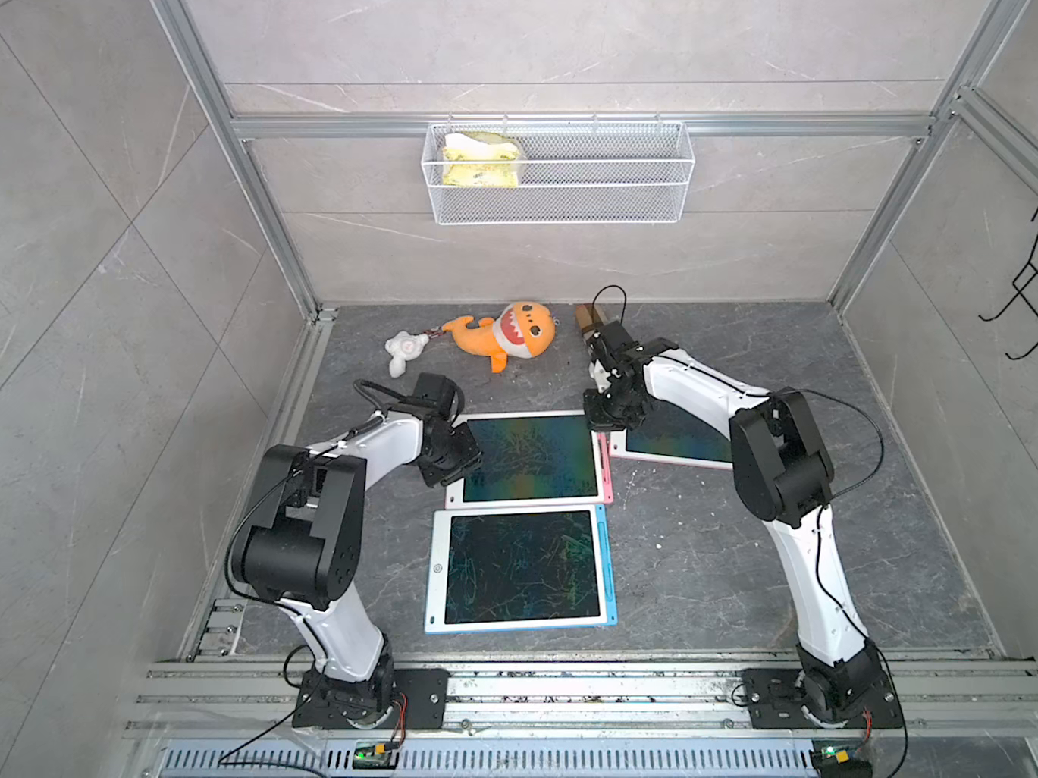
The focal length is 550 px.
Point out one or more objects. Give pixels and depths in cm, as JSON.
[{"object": "white small plush toy", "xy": [402, 348], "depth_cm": 110.0}, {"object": "blue framed writing tablet", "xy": [497, 569], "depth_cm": 86.0}, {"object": "orange shark plush toy", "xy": [521, 329], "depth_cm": 107.0}]
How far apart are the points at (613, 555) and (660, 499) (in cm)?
13.0
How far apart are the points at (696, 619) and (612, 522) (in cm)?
18.7
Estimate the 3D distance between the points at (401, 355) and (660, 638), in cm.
68.5
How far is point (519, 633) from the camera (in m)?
0.804
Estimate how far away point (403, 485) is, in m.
0.959
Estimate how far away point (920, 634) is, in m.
0.806
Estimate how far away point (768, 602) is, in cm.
83.3
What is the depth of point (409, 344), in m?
1.100
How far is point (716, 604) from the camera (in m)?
0.829
